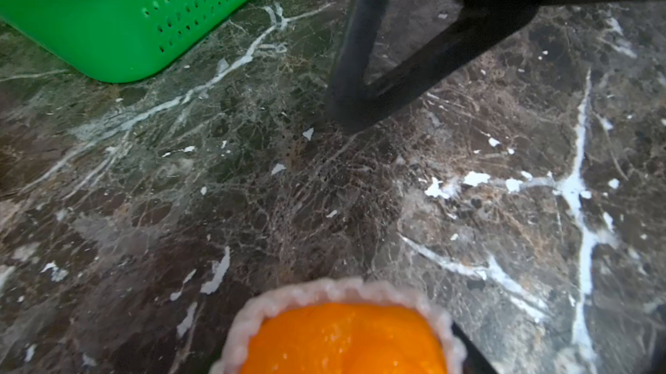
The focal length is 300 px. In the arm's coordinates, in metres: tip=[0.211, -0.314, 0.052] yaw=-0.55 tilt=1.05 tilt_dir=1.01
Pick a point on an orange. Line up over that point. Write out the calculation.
Orange: pixel (346, 373)
Where the gripper would land: (343, 333)
Offset right in the image ≈ 0.000 m
Offset up in the image ≈ -0.010 m
Image right, in the arm's axes = (cos(yaw), sin(yaw)) = (cos(-0.55), sin(-0.55)) = (0.853, -0.523)
Image up, in the arm's axes = (-sin(yaw), cos(yaw)) = (0.523, 0.853)
Move = offset right · image right + offset up · image up = 0.000 · (0.853, -0.523) + (-0.010) · (0.523, 0.853) = (-0.005, -0.009) m
Target = tip + move = (0.211, -0.314) + (-0.005, -0.009) = (0.206, -0.323) m
Length of the move = √((-0.005)² + (-0.009)²) = 0.010 m
Lined up before moving (within 0.02 m)? 0.010 < 0.02, so yes
